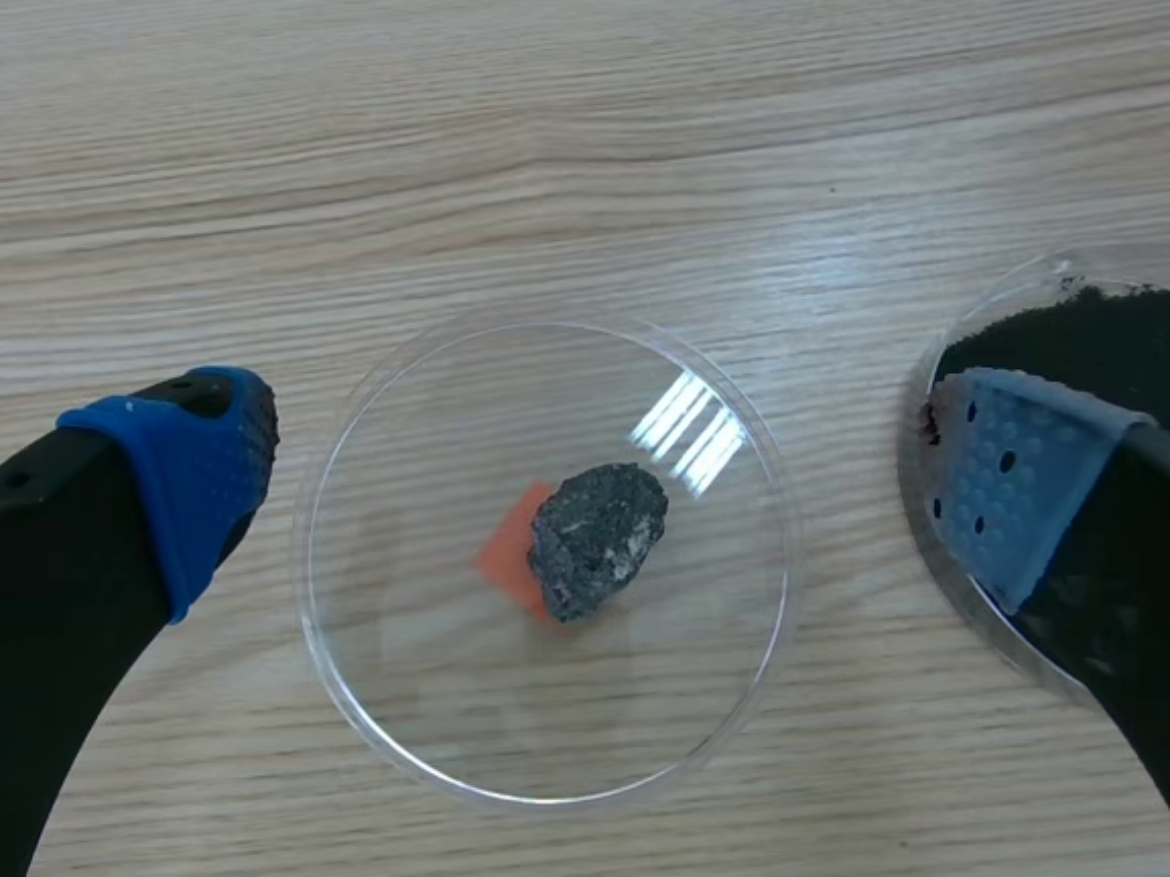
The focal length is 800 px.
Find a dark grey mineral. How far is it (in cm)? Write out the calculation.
Position in the image: (598, 526)
Opposite edges: (540, 588), (653, 475)
Size in the image = √((653 - 540)² + (588 - 475)²) = 160 px
Physical size ≈ 3.0 cm
Distance from the camera = focal length × physical size / size in the image = 800 × 3.0 / 160 = 15.0 cm
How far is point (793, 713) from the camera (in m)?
0.147
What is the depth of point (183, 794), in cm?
14.6
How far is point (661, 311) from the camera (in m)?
0.174
